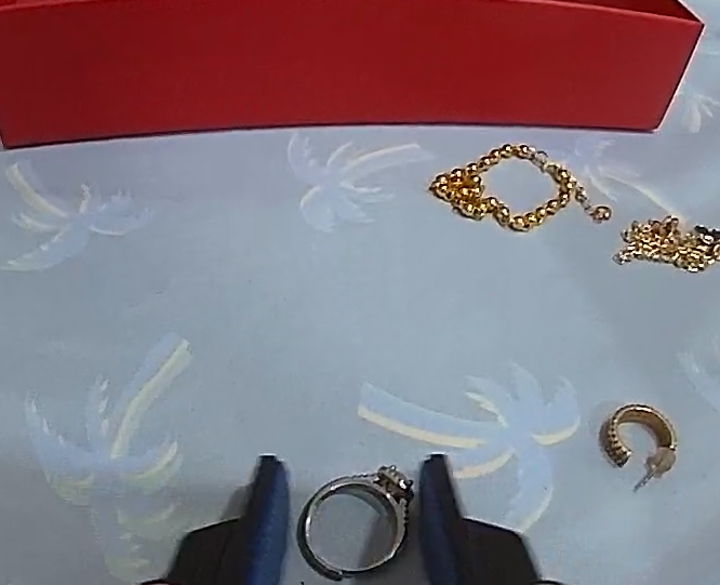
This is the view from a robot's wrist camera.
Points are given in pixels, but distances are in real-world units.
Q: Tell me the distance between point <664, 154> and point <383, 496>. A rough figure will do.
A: Approx. 176 millimetres.
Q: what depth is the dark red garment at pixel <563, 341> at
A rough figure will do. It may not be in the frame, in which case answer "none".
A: none
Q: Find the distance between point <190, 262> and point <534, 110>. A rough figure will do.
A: Approx. 129 millimetres.
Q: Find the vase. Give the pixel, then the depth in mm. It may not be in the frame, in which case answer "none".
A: none
